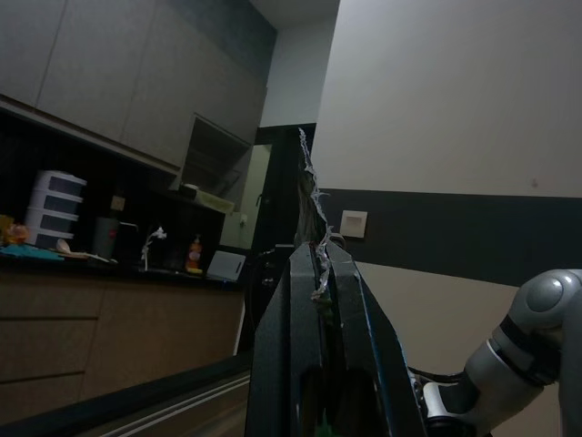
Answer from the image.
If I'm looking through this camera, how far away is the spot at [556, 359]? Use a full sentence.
Along the camera's viewing axis, the spot at [556, 359] is 0.340 metres out.
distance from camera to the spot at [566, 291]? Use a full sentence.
The spot at [566, 291] appears at a camera distance of 0.324 metres.
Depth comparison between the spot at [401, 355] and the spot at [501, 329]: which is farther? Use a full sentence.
Comparing how far the spot at [401, 355] and the spot at [501, 329] are from the camera, the farther is the spot at [501, 329].
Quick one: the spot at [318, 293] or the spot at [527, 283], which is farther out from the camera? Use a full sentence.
Between the spot at [527, 283] and the spot at [318, 293], the one lying at greater depth is the spot at [527, 283].
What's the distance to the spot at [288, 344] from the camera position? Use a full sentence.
The estimated depth of the spot at [288, 344] from the camera is 0.070 metres.
